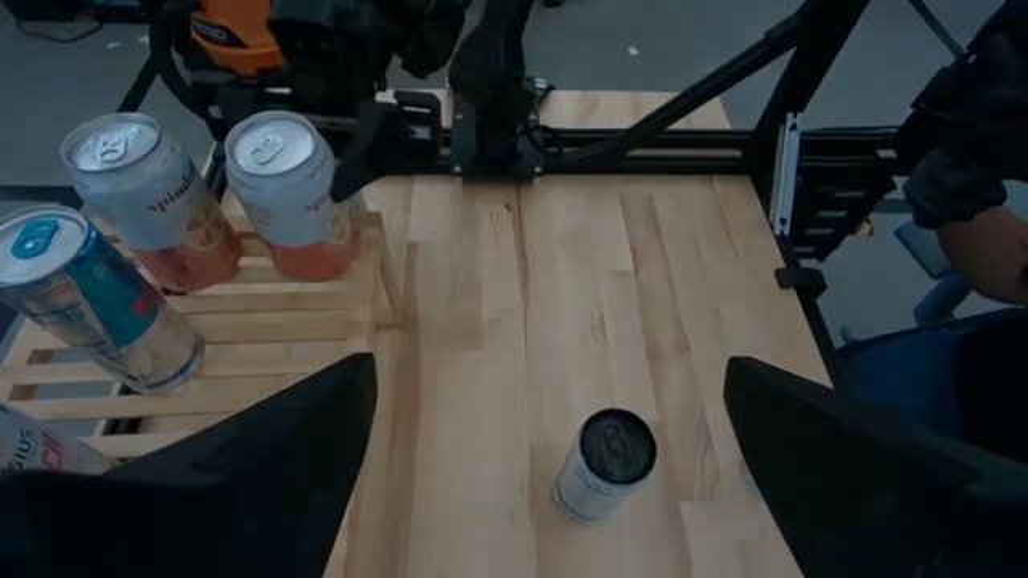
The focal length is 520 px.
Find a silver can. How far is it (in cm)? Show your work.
Location: (612, 456)
Edges: (573, 446), (635, 487)
Apparent size = sqrt((635 - 573)**2 + (487 - 446)**2) = 74 px
Real size ~ 4.8 cm
Depth = focal length * real size / apparent size = 520 * 4.8 / 74 = 33.7 cm
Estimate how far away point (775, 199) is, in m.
0.695
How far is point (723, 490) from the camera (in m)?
0.502
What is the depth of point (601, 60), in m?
2.353
